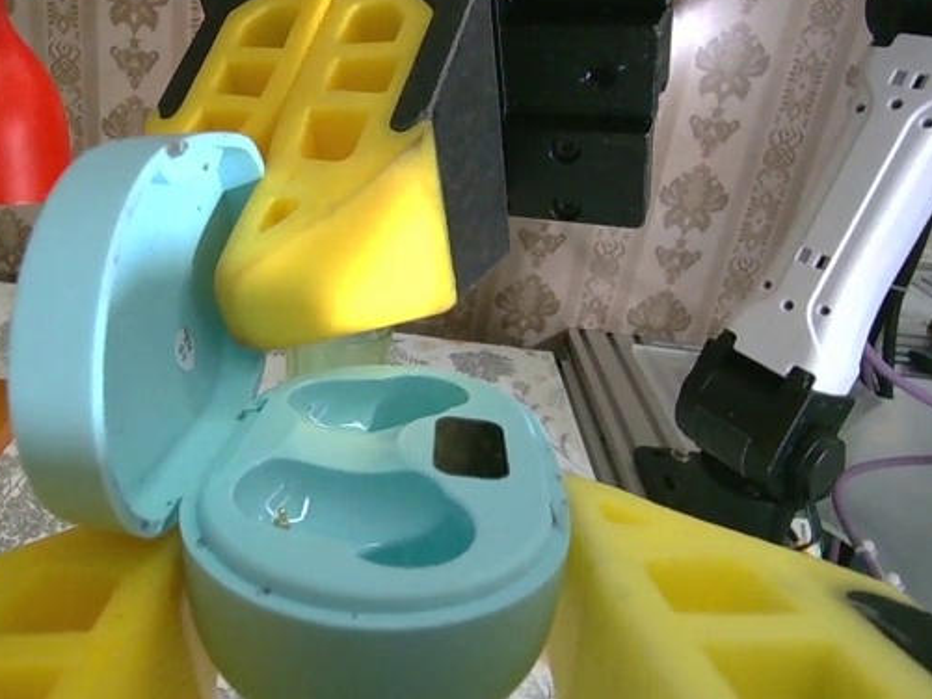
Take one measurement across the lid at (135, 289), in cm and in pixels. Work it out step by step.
True span ≈ 4.0 cm
Edges: (135, 138), (135, 534)
Span in the image = 534 - 138 = 396 px
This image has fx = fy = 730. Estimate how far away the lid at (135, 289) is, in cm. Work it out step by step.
Distance = focal length · true span / span in the image = 730 · 4.0 / 396 = 7.4 cm
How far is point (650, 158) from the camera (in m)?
0.15
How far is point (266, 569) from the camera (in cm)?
6.1
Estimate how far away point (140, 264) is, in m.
0.08
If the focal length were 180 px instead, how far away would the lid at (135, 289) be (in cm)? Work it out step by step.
Distance = focal length · true span / span in the image = 180 · 4.0 / 396 = 1.8 cm
